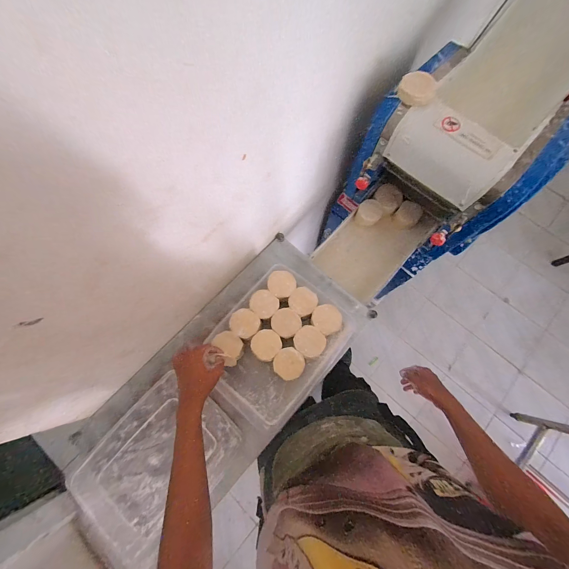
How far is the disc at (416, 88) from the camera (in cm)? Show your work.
Edge pixels: (396, 88), (436, 88)
Actual size ≈ 8.6 cm
Size in pixels = 436 - 396 = 40 px
Focal length ≈ 250 px
Depth = focal length * actual size / size in pixels = 250 * 8.6 / 40 = 53.8 cm
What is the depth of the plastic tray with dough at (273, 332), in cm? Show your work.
Edge pixels: (330, 300), (235, 403)
Actual size ≈ 37.5 cm
Size in pixels = sqrt((330 - 235)^2 + (403 - 300)^2) = 140 px
Depth = focal length * actual size / size in pixels = 250 * 37.5 / 140 = 67.0 cm
